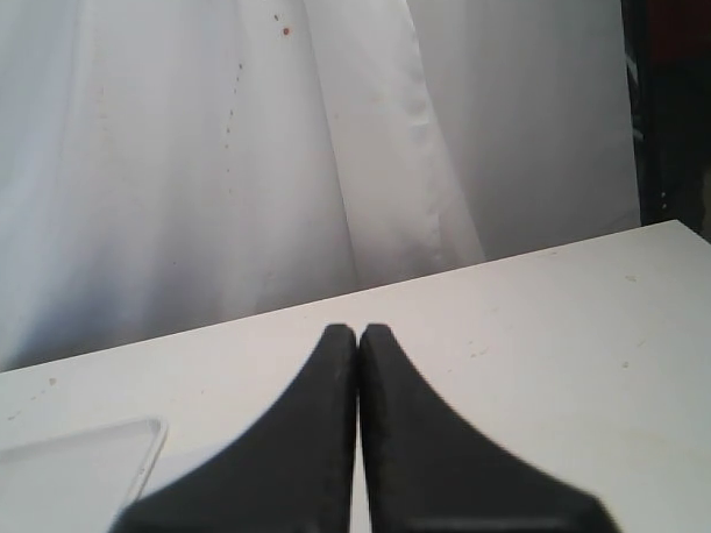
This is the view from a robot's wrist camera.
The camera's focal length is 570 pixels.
[request] Estimate, in the real 3D scene, the distance from point (x=426, y=11) to point (x=452, y=8). Use centimeters.
[reply] 3.2 cm
[request] Estimate, in the real 3D scene, the distance from point (x=635, y=115) to point (x=25, y=222). Use centimeters.
[reply] 83.2 cm
[request] Estimate, in the real 3D scene, the distance from point (x=550, y=1) to point (x=512, y=65). Use centimeters.
[reply] 8.6 cm
[request] Please report the distance between the lens and point (x=25, y=222). Use centimeters.
[reply] 79.7 cm
[request] What's the range from the camera to point (x=426, y=11) in centimeters?
[reply] 70.1 cm
[request] distance camera point (x=512, y=65)
Use centimeters.
[reply] 72.6 cm
[request] What's the camera's distance to point (x=452, y=8) in centimeters?
[reply] 70.2 cm
